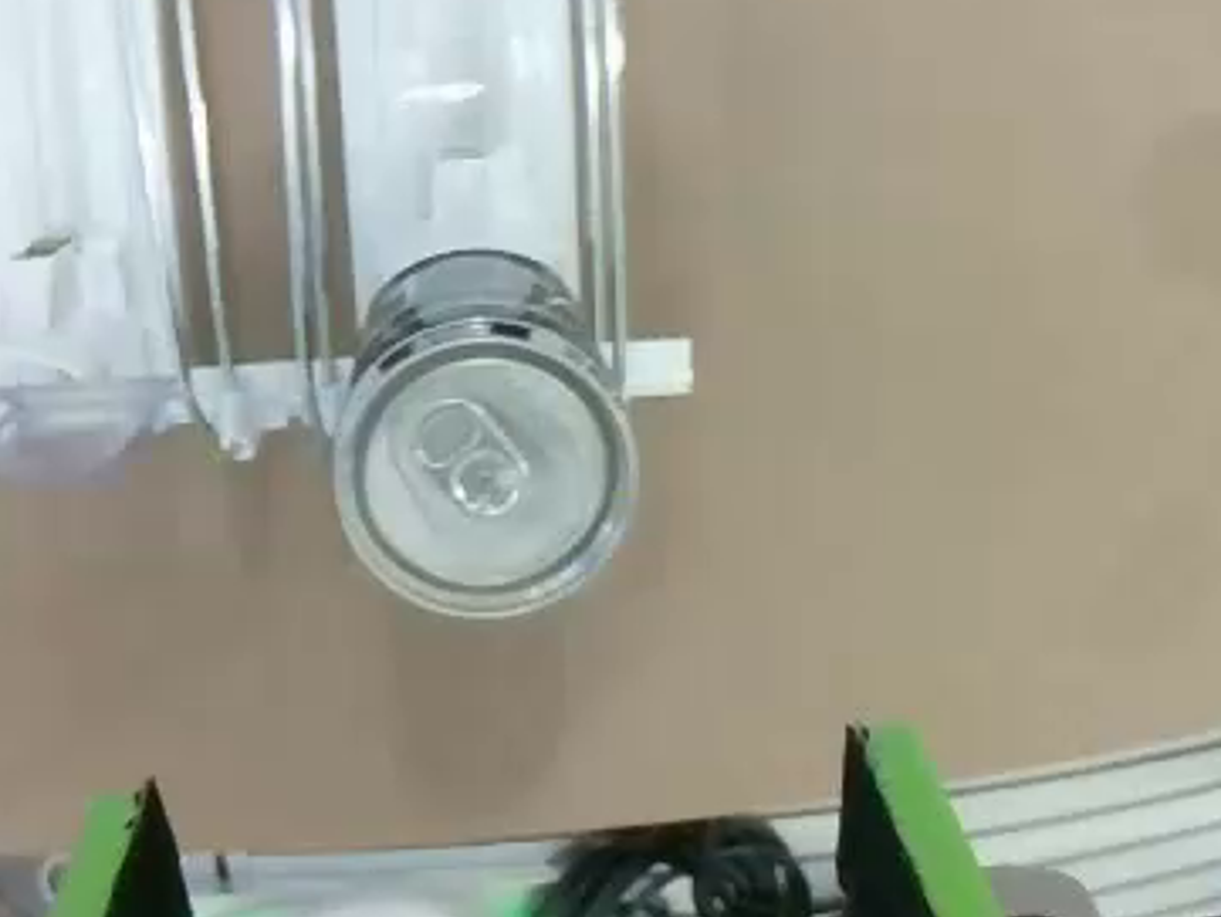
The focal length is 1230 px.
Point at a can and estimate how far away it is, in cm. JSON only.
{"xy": [485, 458], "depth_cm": 21.9}
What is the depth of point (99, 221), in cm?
34.4
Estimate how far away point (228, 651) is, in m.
0.394
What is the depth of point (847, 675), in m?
0.400
